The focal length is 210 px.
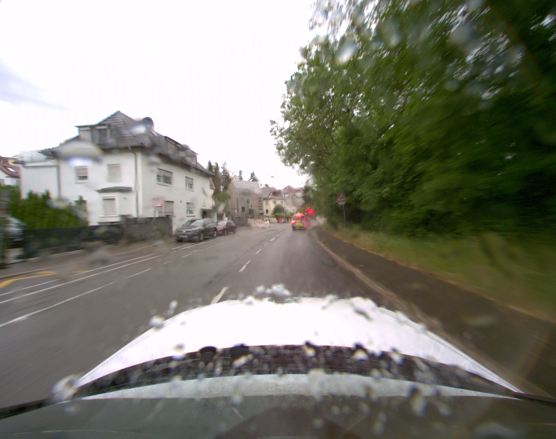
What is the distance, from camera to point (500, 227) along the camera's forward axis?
5.03 metres

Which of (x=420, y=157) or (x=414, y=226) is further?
(x=414, y=226)

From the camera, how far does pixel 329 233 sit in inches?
707

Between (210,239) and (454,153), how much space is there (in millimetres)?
14580

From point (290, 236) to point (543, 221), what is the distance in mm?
14350

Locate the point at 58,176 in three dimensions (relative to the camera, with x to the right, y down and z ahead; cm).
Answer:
(-1912, -356, 1784)

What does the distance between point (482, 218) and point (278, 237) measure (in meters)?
12.8

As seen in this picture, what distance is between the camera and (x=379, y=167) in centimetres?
934

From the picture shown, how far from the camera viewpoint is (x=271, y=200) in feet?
235

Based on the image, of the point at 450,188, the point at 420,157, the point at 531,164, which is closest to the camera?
the point at 531,164

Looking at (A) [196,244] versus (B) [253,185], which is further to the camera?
(B) [253,185]

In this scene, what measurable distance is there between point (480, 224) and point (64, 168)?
90.1 feet

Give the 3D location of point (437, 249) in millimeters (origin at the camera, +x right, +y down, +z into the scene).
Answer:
(4348, 859, 5805)

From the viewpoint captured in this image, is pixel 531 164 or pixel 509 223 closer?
pixel 531 164

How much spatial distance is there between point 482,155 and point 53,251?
15.4 metres

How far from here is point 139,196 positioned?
17.0 m

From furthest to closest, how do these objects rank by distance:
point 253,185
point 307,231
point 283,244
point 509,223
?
point 253,185
point 307,231
point 283,244
point 509,223

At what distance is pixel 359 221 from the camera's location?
661 inches

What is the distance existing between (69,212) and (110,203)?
11.0 ft

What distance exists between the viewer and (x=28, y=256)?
8.22 m

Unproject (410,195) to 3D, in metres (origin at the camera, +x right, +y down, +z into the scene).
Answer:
(3.41, -0.59, 5.50)

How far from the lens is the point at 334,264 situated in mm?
6811

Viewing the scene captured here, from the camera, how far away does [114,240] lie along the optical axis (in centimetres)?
1244
